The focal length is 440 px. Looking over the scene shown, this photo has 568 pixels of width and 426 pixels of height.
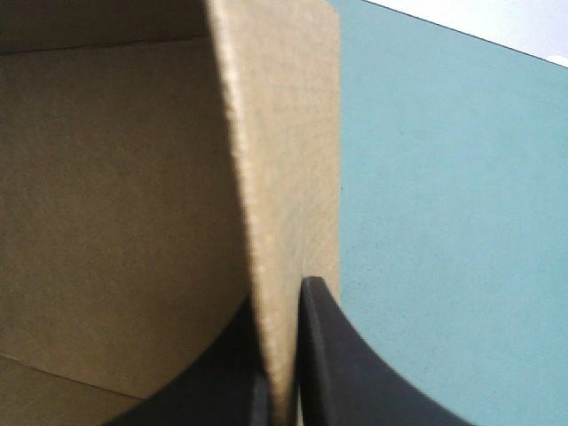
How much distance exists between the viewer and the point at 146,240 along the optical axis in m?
0.187

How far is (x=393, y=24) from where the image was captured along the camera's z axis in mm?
476

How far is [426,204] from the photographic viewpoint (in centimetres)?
42.1

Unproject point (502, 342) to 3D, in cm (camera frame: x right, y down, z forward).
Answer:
(19.6, 13.4, 39.5)

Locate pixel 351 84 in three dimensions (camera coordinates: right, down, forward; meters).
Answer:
(0.069, -0.110, 0.448)

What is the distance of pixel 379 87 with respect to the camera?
452 millimetres

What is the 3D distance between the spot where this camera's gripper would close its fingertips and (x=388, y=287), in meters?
0.293

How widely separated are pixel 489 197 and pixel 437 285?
10.5cm

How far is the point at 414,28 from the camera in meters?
0.478

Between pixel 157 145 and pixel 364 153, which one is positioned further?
pixel 364 153

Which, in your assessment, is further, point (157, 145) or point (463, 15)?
point (463, 15)

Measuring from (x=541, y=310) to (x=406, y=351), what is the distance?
0.137m

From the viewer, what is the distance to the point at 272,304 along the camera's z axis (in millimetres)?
78

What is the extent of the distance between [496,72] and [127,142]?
0.430 m

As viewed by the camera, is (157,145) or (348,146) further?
(348,146)

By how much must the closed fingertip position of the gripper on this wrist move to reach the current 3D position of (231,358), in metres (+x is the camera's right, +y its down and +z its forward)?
(-0.011, -0.003, -0.044)

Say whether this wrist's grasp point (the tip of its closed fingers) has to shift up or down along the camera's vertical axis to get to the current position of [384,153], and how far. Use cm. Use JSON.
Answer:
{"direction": "up", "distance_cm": 7.1}

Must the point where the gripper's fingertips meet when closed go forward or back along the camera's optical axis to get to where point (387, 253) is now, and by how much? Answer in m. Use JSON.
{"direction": "forward", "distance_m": 0.281}

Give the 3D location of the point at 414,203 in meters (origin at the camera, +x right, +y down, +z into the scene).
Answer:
(0.126, 0.011, 0.420)

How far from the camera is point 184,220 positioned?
181 mm

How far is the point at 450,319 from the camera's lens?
1.293 feet

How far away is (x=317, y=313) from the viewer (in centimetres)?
9.6

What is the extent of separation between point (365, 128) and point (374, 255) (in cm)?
12.6

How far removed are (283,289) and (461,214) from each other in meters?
0.378

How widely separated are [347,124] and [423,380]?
241 mm
